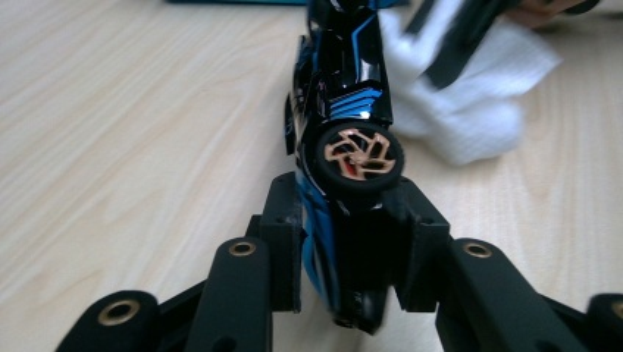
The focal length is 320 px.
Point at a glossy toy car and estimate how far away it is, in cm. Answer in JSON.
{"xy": [340, 143], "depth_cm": 8.0}
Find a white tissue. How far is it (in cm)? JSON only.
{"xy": [466, 116], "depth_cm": 13.6}
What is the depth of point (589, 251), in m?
0.129
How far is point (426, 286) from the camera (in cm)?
7.5
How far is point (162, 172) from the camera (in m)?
0.159
